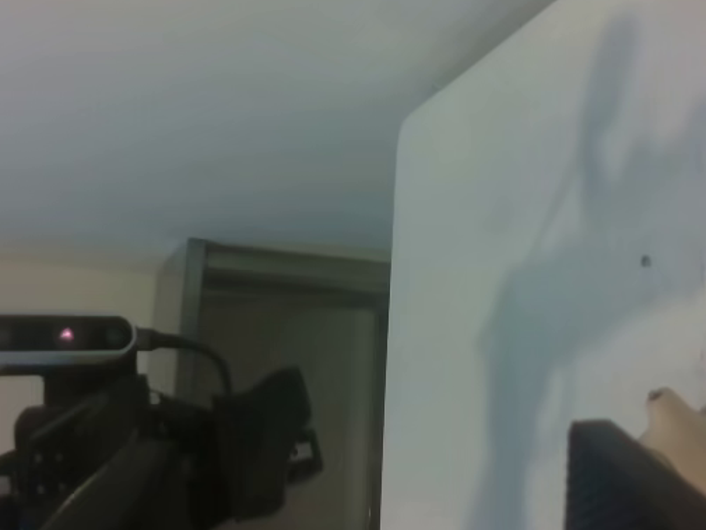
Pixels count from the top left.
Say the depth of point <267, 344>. ~59.5 in.
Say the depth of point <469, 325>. ~26.7 in.
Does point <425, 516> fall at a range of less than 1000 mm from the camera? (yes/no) Yes.
